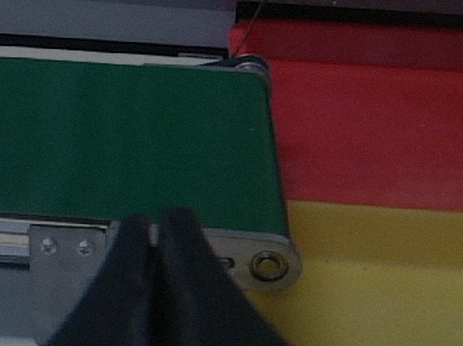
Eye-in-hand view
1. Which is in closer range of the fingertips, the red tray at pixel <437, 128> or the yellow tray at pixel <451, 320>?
the yellow tray
